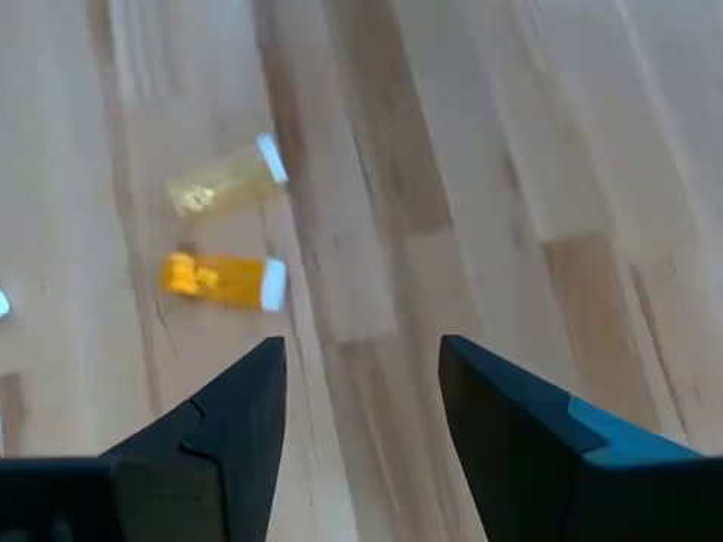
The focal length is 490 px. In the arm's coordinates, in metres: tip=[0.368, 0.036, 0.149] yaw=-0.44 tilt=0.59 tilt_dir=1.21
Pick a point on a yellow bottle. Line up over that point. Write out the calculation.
Yellow bottle: at (246, 173)
Going straight down, the gripper lands at: (361, 372)
Error right in the picture ≈ -0.065 m
Error up in the picture ≈ 0.113 m
Picture right, in the arm's axes = (cos(yaw), sin(yaw)) = (cos(-0.44), sin(-0.44)) = (0.905, -0.426)
Picture up, in the arm's axes = (-sin(yaw), cos(yaw)) = (0.426, 0.905)
Move = error right × picture right + error up × picture up = -0.065 × (0.905, -0.426) + 0.113 × (0.426, 0.905) = (-0.011, 0.130) m
New position = tip + move = (0.368, 0.036) + (-0.011, 0.130) = (0.357, 0.166) m
Distance to move = √((-0.011)² + 0.130²) = 0.130 m
Already lined up (within 0.02 m)? 0.130 ≥ 0.02, so no
